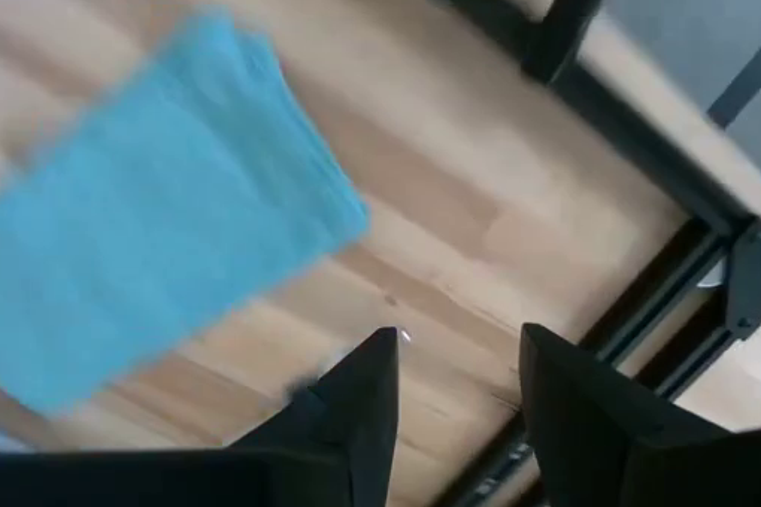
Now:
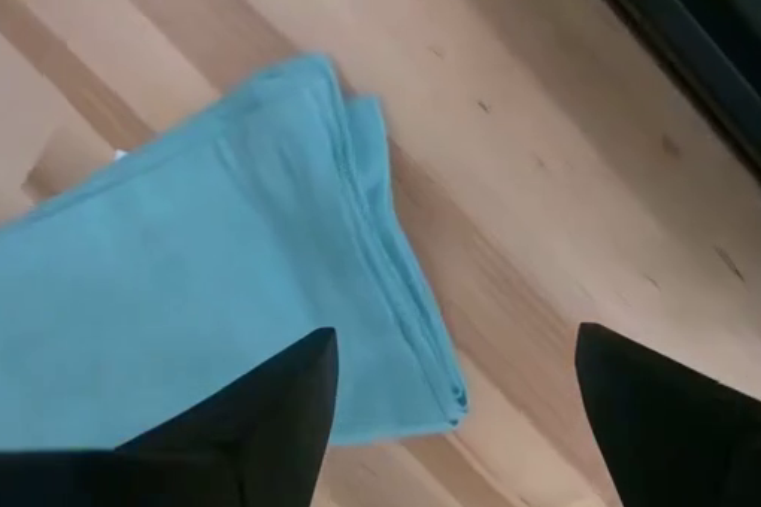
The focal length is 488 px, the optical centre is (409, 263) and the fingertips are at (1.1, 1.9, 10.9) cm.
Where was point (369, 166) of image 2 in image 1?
[270, 69]
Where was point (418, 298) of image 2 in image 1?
[325, 151]
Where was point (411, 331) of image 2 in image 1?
[329, 176]
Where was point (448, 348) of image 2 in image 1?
[349, 180]
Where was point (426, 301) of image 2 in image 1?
[329, 152]
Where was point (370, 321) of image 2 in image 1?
[300, 175]
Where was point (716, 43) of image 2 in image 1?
out of view
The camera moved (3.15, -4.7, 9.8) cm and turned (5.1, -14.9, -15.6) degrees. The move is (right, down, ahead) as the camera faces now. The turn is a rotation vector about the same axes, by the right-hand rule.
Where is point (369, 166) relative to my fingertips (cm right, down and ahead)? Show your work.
Match in image 1: (270, 69)
Lens distortion: small
Without the rotation = (270, 69) rotated by (-5.1, 14.9, 15.6) degrees = (449, 110)
Shift in x = 449 − 369 = 80 px
Pixels from centre = 449 − 409 = 40 px
Depth = (focal length × move right − pixels from centre × move ahead) ÷ shift = (488 × 3.15 − 40 × 9.8) ÷ 80 = (1537.2 − 392) ÷ 80 = 1145.2 ÷ 80 = 14.3 cm
Right of the camera = (x − centre x) × depth ÷ focal length = (369 − 409) × 14.3 ÷ 488 = -1.2 cm
Down from the camera = (y − centre y) × depth ÷ focal length = (166 − 263) × 14.3 ÷ 488 = -2.8 cm
From the fingertips = (right, down, depth) − fingertips = (-1.2, -2.8, 14.3) − (1.1, 1.9, 10.9) = (-2.3, -4.7, 3.4) cm
Between the fingers? no
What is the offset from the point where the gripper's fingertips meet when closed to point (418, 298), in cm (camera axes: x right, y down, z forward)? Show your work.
Match in image 1: (325, 151)
Lens distortion: small
Without the rotation = (325, 151) rotated by (-5.1, 14.9, 15.6) degrees = (478, 195)
Shift in y = 195 − 298 = -103 px
Pixels from centre = 195 − 263 = -68 px
Depth = (focal length × move down − pixels from centre × move ahead) ÷ shift = (488 × (-4.7) − (-68) × 9.8) ÷ (-103) = (-2293.6 − (-666.4)) ÷ (-103) = -1627.2 ÷ (-103) = 15.8 cm
Right of the camera = (x − centre x) × depth ÷ focal length = (418 − 409) × 15.8 ÷ 488 = 0.3 cm
Down from the camera = (y − centre y) × depth ÷ focal length = (298 − 263) × 15.8 ÷ 488 = 1.1 cm
From the fingertips = (right, down, depth) − fingertips = (0.3, 1.1, 15.8) − (1.1, 1.9, 10.9) = (-0.8, -0.8, 4.9) cm
Between the fingers? no
